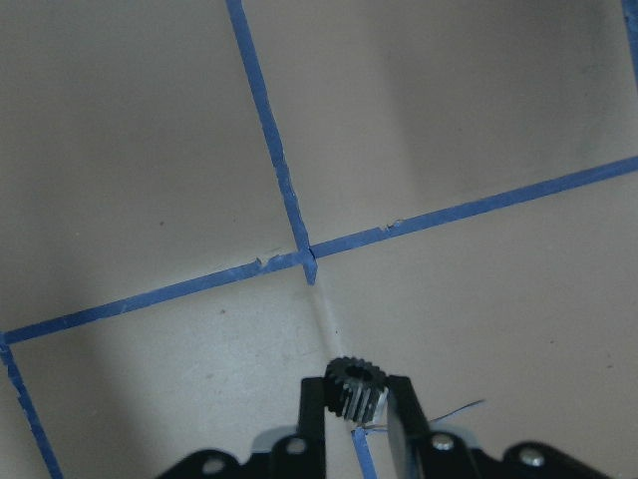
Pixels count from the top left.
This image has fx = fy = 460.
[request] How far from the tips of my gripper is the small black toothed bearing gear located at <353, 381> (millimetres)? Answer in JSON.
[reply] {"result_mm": 16}
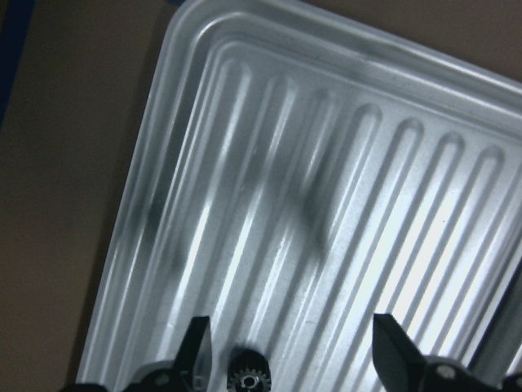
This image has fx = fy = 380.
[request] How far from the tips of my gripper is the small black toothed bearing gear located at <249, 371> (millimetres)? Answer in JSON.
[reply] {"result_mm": 37}
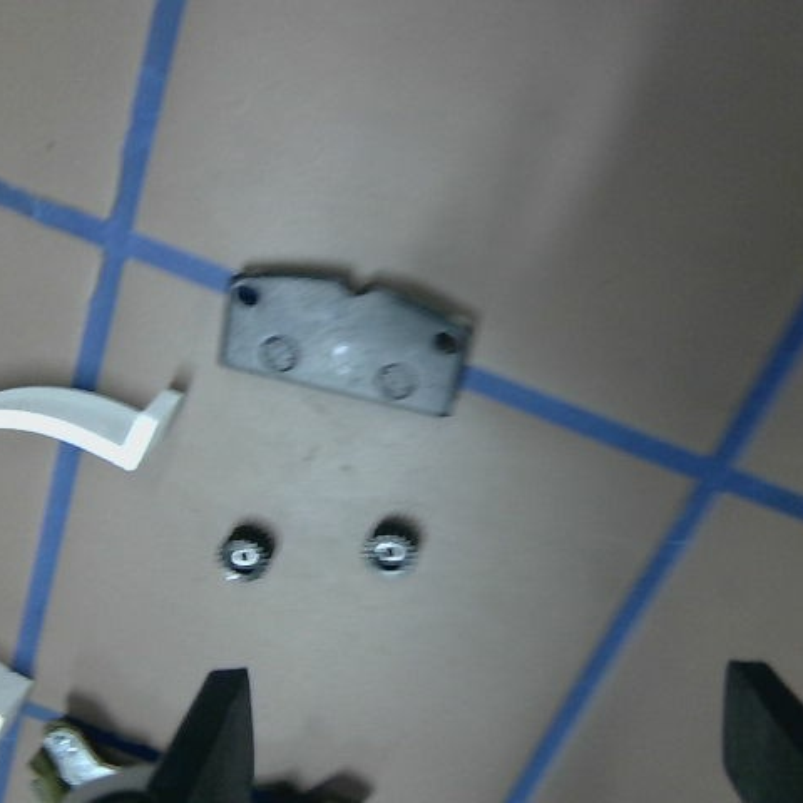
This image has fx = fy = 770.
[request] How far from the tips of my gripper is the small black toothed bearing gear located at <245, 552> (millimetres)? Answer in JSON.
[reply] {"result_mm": 213}
